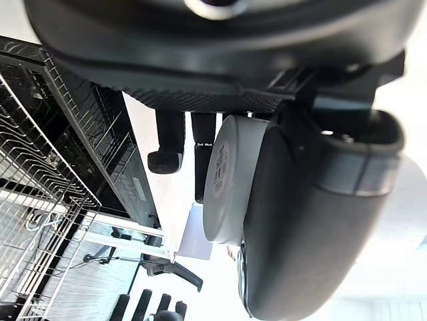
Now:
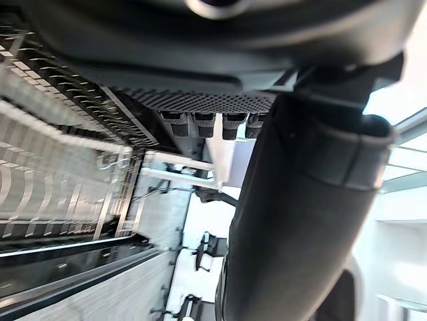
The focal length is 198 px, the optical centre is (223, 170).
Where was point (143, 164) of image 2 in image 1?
[80, 228]
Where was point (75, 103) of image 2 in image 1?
[11, 154]
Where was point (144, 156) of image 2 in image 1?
[83, 217]
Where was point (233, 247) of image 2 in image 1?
on the gripper
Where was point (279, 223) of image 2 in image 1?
on the gripper
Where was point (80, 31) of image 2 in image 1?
on the gripper
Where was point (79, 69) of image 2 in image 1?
on the gripper
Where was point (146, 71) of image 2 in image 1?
on the gripper
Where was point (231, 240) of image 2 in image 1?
on the gripper
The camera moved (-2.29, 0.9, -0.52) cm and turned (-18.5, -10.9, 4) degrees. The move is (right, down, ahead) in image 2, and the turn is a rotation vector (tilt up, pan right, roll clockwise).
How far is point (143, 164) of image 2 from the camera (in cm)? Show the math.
In image 1: (80, 228)
Lens distortion: small
With the camera's turn undone = (80, 228) rotated by (18.5, 10.9, -4) degrees = (137, 167)
Shift in x = 137 - 143 = -6 px, too small to triangulate
Depth by eye ≈ 69.0 cm
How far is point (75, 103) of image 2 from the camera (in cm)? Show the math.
In image 1: (11, 154)
Lens distortion: small
With the camera's turn undone = (11, 154) rotated by (18.5, 10.9, -4) degrees = (66, 107)
Shift in x = 66 - 75 = -9 px, too small to triangulate
Depth by eye ≈ 42.4 cm
